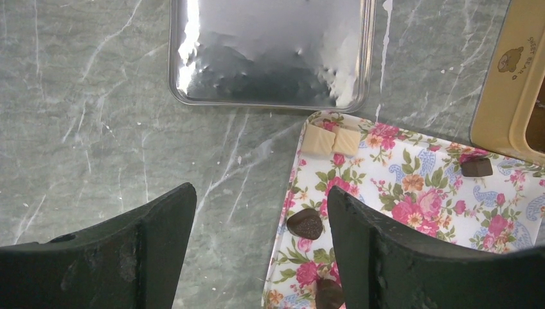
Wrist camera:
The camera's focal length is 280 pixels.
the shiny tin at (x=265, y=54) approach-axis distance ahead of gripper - 16 centimetres.
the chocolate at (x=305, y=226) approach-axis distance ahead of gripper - 3 centimetres.
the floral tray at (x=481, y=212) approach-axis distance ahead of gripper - 7 centimetres.
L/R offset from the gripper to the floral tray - Right 24 centimetres.
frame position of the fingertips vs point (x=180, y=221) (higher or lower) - Higher.
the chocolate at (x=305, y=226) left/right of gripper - Right.
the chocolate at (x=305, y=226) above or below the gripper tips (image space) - Below.
